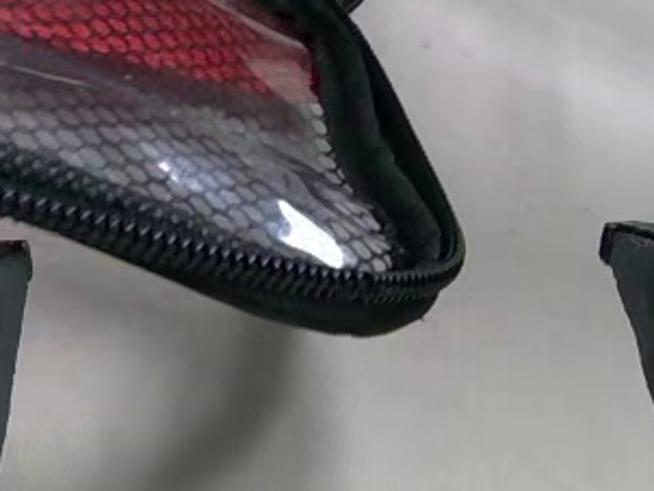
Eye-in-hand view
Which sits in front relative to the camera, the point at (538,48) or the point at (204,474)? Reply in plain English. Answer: Checking the point at (538,48) against the point at (204,474), the one with less depth is the point at (204,474).
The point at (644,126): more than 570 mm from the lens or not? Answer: no
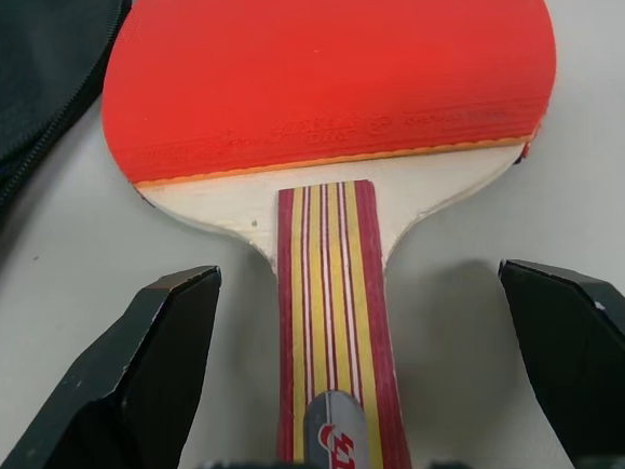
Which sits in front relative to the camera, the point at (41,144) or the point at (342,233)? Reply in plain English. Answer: Checking the point at (41,144) against the point at (342,233), the one with less depth is the point at (342,233).
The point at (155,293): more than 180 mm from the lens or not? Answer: no
